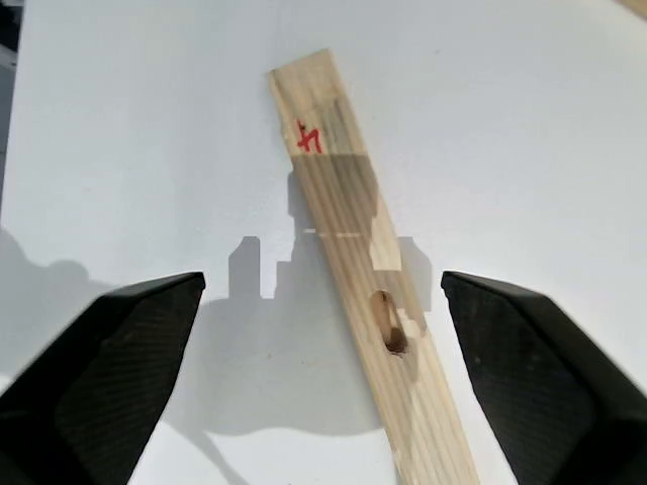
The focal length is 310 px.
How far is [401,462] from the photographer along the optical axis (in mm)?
144

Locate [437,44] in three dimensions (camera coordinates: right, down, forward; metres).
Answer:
(0.058, -0.110, 0.156)

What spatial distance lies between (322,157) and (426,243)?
66 millimetres

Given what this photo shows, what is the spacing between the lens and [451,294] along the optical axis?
0.097 meters

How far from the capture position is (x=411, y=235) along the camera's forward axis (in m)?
0.153

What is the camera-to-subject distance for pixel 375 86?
156mm

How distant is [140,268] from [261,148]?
9.2cm

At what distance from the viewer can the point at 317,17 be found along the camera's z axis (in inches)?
6.23

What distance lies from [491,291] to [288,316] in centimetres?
10.6

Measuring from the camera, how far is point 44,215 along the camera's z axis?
16.7 centimetres

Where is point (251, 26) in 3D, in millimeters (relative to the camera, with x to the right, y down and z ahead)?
(-38, -123, 161)

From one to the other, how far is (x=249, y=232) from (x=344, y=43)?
108 millimetres

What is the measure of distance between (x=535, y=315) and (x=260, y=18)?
0.609 feet

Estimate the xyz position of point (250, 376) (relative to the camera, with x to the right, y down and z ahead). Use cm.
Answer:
(-3.8, 6.1, 16.1)

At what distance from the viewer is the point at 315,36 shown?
158 mm

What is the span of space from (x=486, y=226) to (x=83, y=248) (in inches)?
8.39

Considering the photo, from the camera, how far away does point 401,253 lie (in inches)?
5.92

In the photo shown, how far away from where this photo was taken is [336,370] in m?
0.156
